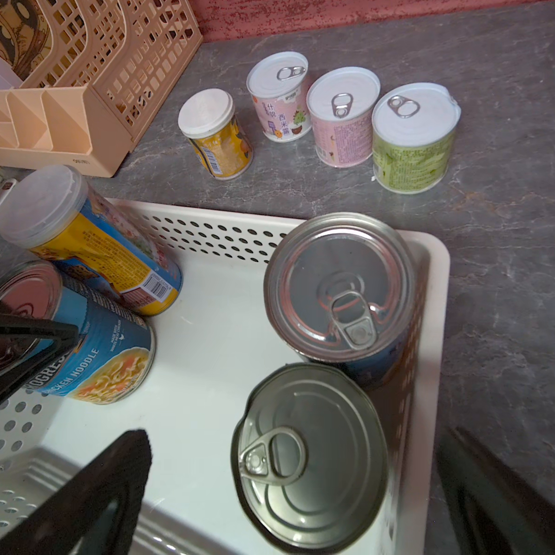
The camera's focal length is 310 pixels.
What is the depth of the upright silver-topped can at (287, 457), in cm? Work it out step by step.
Physical size ≈ 7.4 cm
Endpoints: (231, 457), (388, 457)
Size in pixels = 388 − 231 = 157 px
Distance = focal length × physical size / size in pixels = 310 × 7.4 / 157 = 14.6 cm
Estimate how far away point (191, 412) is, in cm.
27.7
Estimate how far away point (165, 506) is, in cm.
25.0
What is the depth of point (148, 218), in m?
0.30
